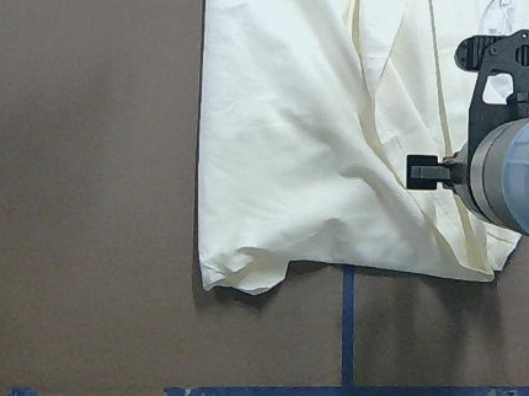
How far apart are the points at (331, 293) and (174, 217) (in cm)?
16.5
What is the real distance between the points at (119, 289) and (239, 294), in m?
0.110
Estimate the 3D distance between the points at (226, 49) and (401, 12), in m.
0.178
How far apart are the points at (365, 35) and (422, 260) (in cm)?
22.4
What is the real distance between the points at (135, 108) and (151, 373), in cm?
25.2
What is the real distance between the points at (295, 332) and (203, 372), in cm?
8.8
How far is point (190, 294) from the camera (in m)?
0.789
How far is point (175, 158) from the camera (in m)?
0.831
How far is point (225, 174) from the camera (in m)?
0.807
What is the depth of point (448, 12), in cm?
87.5
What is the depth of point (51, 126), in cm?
84.0
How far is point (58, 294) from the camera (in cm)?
78.7
